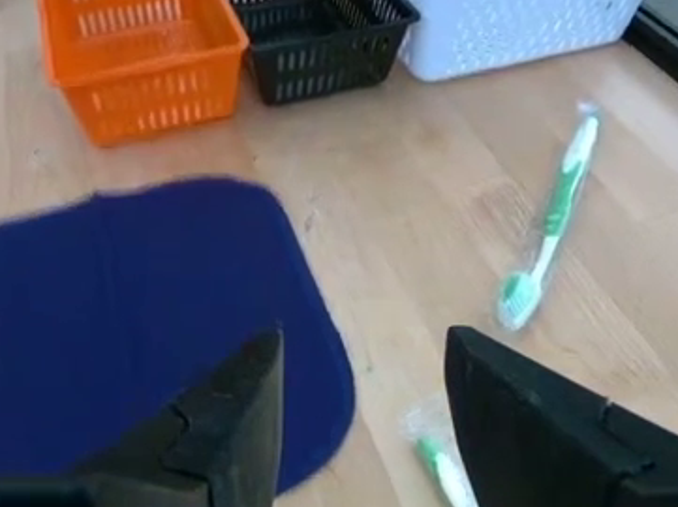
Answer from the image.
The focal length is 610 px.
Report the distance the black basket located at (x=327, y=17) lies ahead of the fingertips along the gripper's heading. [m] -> 0.413 meters
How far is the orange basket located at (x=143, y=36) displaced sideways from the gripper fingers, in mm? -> 131 millimeters to the left
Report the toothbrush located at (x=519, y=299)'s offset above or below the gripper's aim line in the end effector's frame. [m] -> 0.069 meters down
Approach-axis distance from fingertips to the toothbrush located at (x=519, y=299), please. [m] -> 0.166 meters
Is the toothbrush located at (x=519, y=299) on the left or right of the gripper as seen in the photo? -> Right
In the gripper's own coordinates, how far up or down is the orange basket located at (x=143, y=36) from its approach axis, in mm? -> 44 millimeters up
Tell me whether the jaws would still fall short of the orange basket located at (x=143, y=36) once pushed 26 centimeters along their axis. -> Yes
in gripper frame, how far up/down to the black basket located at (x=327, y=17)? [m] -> 0.057 meters up
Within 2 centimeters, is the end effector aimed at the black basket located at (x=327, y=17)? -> No
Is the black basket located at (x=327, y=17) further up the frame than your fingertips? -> Yes
